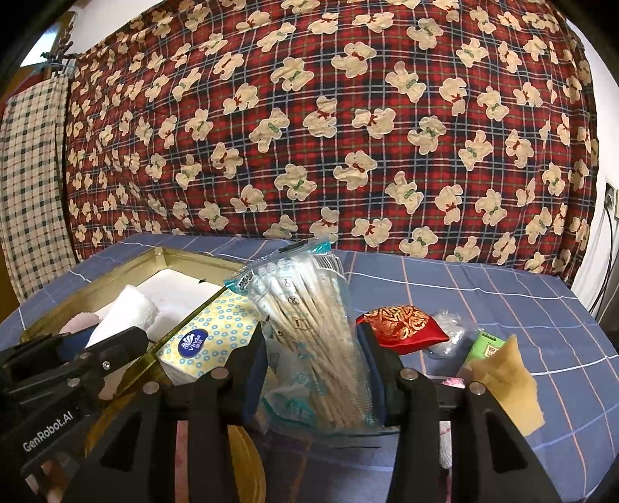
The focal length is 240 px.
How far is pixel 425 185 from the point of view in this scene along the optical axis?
0.380 m

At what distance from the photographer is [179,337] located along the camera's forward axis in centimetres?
15.8

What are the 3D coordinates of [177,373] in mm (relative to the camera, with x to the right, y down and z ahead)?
(-96, 76, 138)

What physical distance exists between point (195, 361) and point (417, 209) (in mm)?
418

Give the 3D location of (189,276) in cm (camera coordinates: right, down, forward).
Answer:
(-19.0, 1.5, 33.2)

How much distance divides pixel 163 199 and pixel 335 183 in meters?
0.417

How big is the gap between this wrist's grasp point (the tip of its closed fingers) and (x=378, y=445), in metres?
0.104

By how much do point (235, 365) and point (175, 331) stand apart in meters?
0.118

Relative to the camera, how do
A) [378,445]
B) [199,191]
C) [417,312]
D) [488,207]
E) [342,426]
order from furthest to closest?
[199,191]
[488,207]
[417,312]
[378,445]
[342,426]

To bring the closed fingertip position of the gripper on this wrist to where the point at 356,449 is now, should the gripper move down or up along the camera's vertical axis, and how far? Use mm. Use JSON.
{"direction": "down", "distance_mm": 92}

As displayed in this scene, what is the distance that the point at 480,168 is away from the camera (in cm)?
33.4

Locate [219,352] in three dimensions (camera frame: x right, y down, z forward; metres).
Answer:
(-0.064, 0.059, 0.147)

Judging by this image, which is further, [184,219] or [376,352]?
[184,219]

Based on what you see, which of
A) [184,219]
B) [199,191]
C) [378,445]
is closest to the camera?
[378,445]

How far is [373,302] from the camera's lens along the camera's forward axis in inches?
11.85

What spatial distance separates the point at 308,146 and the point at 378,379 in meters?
0.394

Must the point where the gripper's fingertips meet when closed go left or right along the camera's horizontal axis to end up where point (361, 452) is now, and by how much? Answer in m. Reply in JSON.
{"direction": "right", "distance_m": 0.033}

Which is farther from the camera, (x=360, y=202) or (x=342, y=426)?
(x=360, y=202)

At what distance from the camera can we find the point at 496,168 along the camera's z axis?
321mm

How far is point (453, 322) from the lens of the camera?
22.3cm

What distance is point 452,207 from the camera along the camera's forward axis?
38.3 cm

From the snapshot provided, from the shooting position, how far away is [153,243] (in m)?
0.487

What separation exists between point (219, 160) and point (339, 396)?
462 mm

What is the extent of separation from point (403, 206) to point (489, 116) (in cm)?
26.6

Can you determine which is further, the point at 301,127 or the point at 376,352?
the point at 301,127

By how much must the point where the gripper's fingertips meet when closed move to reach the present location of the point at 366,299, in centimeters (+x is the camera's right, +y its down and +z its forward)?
(7.1, 0.7, 17.7)

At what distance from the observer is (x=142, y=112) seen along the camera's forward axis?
1.238 feet
